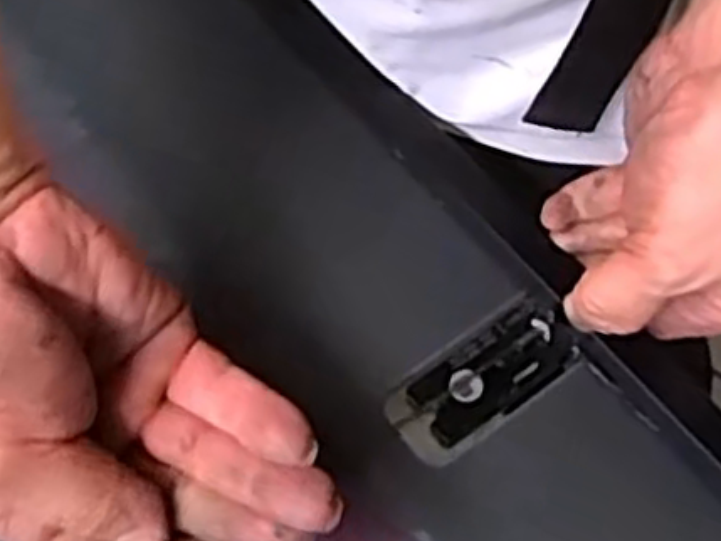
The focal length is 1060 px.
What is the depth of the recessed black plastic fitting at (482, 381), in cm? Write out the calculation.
Edges: (401, 440), (564, 316)
Physical size ≈ 7.6 cm
Size in pixels = √((564 − 401)² + (440 − 316)²) = 205 px
Distance from the camera = focal length × physical size ÷ size in pixels = 1060 × 7.6 ÷ 205 = 39.3 cm
